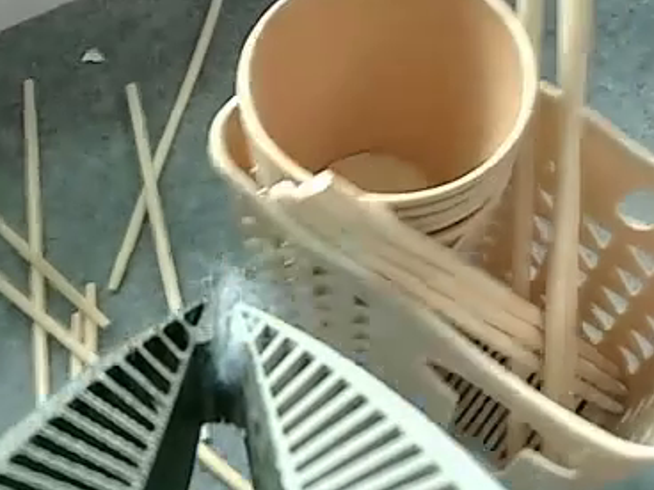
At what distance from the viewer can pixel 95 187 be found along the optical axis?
0.396m

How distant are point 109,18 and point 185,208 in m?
0.137

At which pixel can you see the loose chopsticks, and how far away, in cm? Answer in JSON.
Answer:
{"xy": [29, 197], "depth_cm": 39.2}

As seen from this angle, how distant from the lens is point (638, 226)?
9.79 inches

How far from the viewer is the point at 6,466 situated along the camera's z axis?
0.298 feet

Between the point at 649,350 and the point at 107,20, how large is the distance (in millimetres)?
328

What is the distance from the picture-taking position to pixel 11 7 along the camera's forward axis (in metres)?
0.447

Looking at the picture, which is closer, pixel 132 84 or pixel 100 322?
pixel 100 322

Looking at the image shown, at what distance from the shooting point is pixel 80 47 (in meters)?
0.437

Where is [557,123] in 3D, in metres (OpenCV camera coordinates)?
(0.064, -0.034, 0.229)

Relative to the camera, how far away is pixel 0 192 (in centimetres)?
39.6

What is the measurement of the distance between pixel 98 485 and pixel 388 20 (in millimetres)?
180

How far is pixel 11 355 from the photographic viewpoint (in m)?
0.358

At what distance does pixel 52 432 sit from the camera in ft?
0.320

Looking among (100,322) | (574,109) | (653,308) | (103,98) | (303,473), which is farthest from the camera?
(103,98)

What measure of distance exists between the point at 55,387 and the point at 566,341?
0.714 ft

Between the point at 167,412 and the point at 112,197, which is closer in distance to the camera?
the point at 167,412

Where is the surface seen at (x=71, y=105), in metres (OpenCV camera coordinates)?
(-0.137, -0.075, 0.419)
